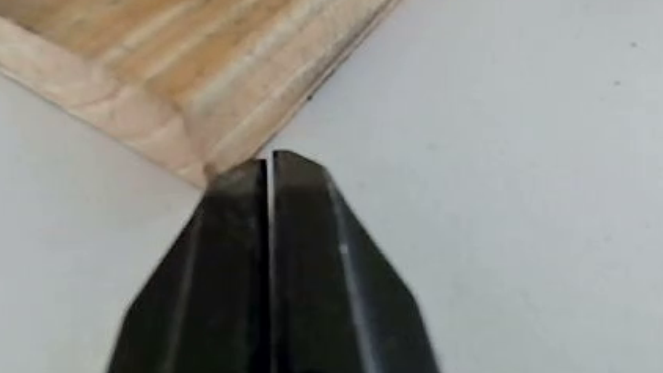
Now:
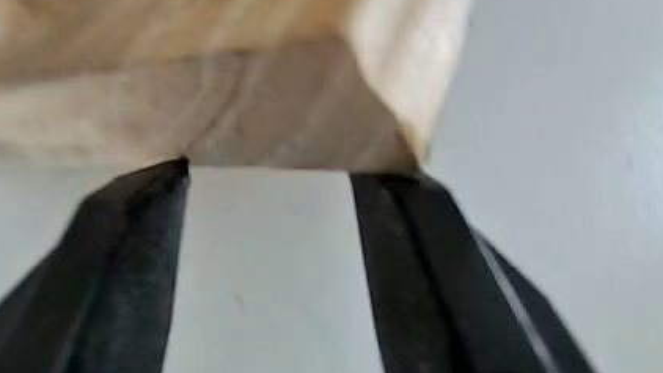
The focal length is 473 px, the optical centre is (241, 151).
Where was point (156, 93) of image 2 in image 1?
moved
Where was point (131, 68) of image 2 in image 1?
moved
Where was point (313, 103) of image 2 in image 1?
moved
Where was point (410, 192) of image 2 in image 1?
on the gripper
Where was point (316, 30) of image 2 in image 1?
moved
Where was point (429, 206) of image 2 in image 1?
on the gripper
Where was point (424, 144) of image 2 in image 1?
moved
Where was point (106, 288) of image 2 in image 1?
on the gripper
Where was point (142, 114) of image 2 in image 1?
moved
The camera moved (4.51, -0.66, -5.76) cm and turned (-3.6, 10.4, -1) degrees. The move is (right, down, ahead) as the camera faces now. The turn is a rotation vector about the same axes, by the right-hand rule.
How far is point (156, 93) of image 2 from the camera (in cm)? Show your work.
Same point in image 1: it moved, so can't triangulate
Depth by eye ≈ 8.2 cm
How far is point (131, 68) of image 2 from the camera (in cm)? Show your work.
Same point in image 1: it moved, so can't triangulate
Depth by eye ≈ 8.0 cm
